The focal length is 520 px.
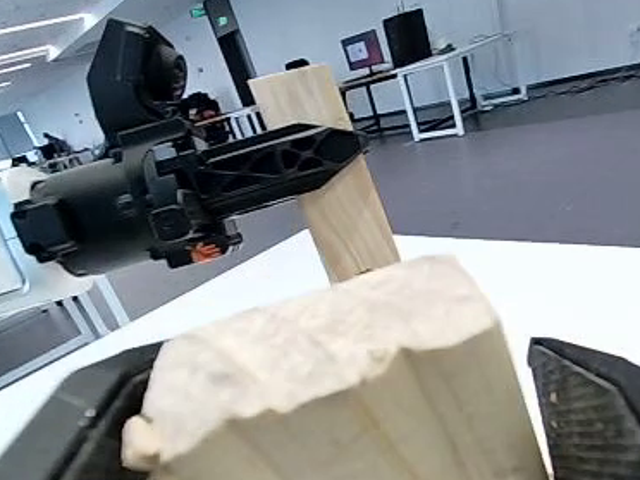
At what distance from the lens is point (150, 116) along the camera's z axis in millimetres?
245

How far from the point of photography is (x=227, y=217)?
24.3 centimetres

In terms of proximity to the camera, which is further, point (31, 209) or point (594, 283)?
point (594, 283)

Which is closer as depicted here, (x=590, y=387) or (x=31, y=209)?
(x=590, y=387)

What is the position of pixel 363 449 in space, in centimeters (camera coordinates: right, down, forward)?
(0.6, 2.9, 6.8)

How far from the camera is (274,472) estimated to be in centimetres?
6.7

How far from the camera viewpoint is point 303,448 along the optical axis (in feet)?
0.219

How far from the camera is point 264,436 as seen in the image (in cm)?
6.5

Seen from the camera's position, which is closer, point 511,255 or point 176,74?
point 176,74

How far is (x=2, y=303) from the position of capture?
0.250m

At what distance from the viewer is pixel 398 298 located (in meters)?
0.076

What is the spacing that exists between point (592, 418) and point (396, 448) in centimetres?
2.8

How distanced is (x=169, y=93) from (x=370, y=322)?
0.208 meters

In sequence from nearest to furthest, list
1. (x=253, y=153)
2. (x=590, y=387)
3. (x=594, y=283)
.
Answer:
(x=590, y=387) → (x=253, y=153) → (x=594, y=283)

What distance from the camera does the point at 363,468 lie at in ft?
0.227

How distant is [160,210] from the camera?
0.746 feet

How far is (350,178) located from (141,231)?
94 millimetres

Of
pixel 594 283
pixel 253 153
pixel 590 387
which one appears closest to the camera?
pixel 590 387

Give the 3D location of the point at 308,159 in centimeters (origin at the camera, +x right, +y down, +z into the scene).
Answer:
(-0.4, -3.4, 23.0)

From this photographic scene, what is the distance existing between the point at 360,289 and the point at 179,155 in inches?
6.73

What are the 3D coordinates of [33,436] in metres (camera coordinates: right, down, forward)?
(-0.034, 0.024, 0.064)

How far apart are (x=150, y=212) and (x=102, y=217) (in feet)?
0.077
